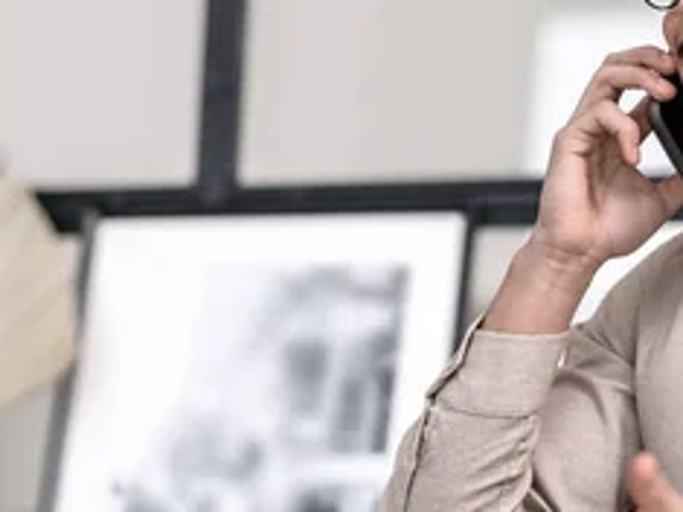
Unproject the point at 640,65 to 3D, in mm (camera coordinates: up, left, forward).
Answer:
(178, -279, 2316)

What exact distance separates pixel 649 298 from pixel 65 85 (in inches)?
65.7

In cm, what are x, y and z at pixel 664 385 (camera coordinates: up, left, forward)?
(-12, -29, 224)

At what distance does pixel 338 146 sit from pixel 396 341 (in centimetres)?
33

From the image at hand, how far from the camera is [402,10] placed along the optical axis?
3.68 meters

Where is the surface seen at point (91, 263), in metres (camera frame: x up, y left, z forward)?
(-0.01, 0.37, 3.72)

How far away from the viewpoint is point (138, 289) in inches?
145

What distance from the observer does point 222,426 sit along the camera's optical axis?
11.8 ft

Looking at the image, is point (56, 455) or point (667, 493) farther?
point (56, 455)

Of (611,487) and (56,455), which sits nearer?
(611,487)

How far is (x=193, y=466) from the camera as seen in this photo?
11.7 ft

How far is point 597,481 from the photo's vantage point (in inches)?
89.5

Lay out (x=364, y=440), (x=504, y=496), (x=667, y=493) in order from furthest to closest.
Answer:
(x=364, y=440) > (x=504, y=496) > (x=667, y=493)

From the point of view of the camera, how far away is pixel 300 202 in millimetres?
3679

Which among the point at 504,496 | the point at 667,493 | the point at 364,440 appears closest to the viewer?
the point at 667,493

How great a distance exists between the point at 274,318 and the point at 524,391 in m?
1.45

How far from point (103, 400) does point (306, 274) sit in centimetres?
35

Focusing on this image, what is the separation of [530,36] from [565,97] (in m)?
0.11

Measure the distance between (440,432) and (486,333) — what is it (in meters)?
0.10

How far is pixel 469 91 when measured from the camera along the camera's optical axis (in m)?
3.63

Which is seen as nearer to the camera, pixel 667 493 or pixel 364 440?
pixel 667 493

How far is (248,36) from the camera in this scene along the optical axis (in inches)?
148

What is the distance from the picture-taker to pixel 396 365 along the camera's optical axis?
138 inches
